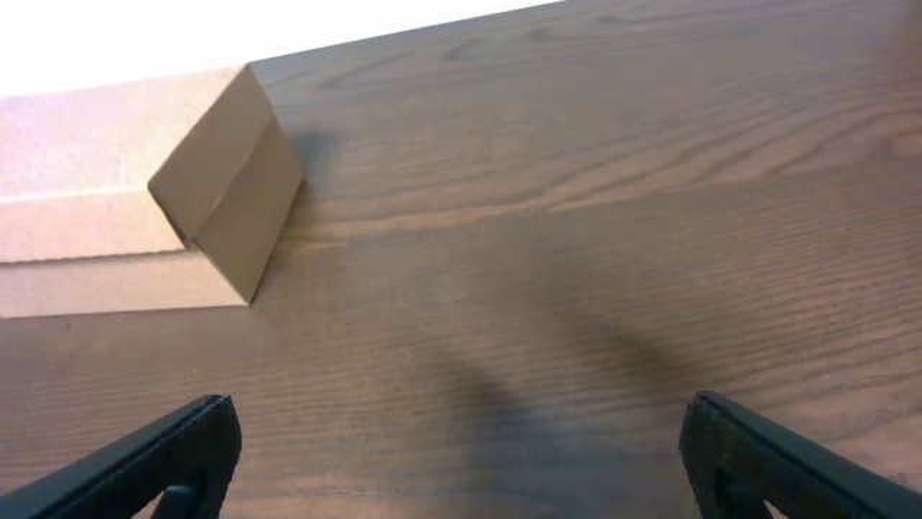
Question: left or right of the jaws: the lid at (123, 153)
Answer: left

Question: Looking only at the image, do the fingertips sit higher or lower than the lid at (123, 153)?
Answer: lower

